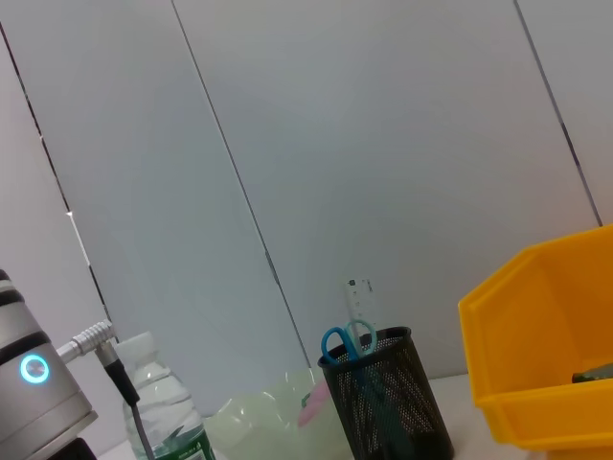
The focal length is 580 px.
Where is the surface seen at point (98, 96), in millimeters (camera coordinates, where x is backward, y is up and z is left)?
(-921, 212, 338)

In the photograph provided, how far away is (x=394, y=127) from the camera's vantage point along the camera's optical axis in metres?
0.648

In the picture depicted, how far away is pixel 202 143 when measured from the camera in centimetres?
81.5

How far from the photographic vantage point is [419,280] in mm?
669

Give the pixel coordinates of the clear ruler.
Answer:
[357,305]

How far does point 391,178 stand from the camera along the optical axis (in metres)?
0.662

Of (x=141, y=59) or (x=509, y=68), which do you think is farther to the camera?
(x=141, y=59)

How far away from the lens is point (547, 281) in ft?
1.802

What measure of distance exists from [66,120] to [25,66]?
135 millimetres

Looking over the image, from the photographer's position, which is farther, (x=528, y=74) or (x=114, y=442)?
(x=114, y=442)

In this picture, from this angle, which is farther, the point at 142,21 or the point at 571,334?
the point at 142,21

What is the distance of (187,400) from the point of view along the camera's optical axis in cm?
50.6

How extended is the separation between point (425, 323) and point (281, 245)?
0.218 m

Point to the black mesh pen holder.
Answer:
(389,394)

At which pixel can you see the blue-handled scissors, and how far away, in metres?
(348, 342), 0.504 metres

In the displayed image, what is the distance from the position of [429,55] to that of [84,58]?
1.899ft

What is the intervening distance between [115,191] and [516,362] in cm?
71.3

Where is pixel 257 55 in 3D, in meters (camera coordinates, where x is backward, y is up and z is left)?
(-0.732, 0.222, 0.070)

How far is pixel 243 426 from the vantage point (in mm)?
663

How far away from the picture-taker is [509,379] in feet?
1.366
